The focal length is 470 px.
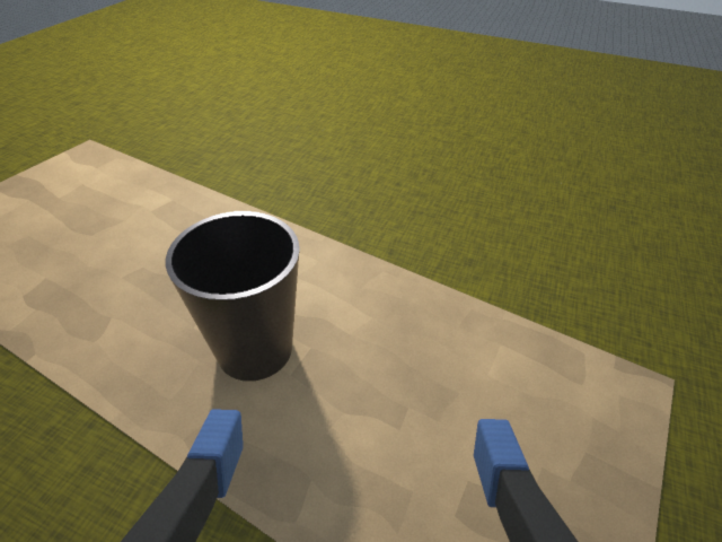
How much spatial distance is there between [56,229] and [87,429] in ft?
0.647

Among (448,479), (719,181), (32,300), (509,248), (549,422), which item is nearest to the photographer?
(448,479)

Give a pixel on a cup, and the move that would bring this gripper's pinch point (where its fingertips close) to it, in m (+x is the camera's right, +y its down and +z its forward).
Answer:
(237,267), offset (-0.075, -0.057, 0.130)

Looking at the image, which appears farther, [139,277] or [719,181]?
[719,181]

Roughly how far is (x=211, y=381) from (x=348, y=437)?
3.58 inches

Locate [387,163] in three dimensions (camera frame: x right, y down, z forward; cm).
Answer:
(2.7, -10.9, 47.5)

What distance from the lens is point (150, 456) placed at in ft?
0.830

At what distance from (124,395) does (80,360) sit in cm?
4.3

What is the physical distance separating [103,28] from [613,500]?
2.915 ft

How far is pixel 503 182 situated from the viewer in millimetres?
455

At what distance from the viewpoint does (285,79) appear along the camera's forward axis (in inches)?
24.33

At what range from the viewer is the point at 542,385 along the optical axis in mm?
290

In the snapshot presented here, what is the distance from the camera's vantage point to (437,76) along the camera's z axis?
639mm

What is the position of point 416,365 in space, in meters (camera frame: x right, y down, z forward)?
(0.035, 0.060, 0.298)

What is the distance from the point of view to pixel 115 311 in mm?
324

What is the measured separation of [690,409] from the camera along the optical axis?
0.282 meters

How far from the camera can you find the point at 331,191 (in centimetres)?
43.6

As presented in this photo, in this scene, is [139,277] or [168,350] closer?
[168,350]
